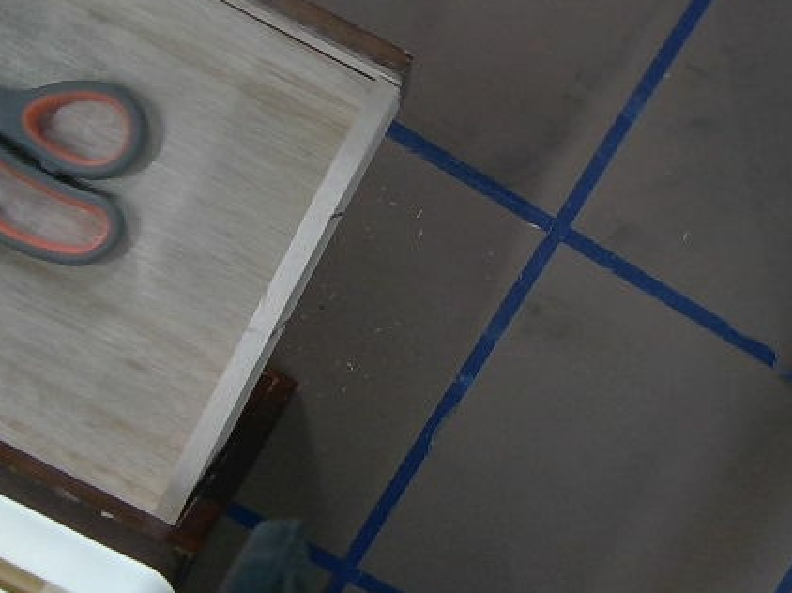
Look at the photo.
The lateral move that lines the hand up with the handle seen at [53, 220] is 0.200 meters left.
The remaining forward travel before the fingers are even with the handle seen at [53, 220] is 0.204 meters.
